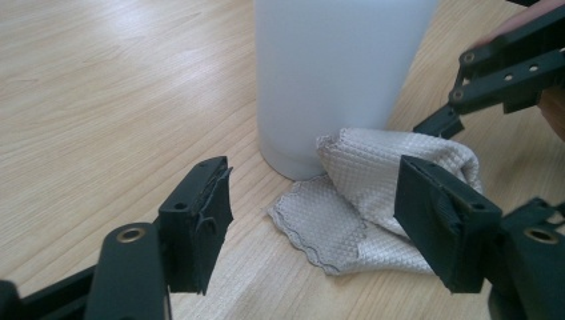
Quick one: the surface at (548, 16) or the bottle at (333, 74), which is farther out from the camera? Reply in plain English.
Comparing how far the bottle at (333, 74) and the surface at (548, 16) are from the camera, the farther is the surface at (548, 16).
Depth of the cloth at (353, 200) from the viewer? Reply in plain English.
The estimated depth of the cloth at (353, 200) from the camera is 17.0 cm.
Find the depth of the surface at (115, 162). Reply in plain English.
The distance from the camera to the surface at (115, 162) is 19.5 cm.
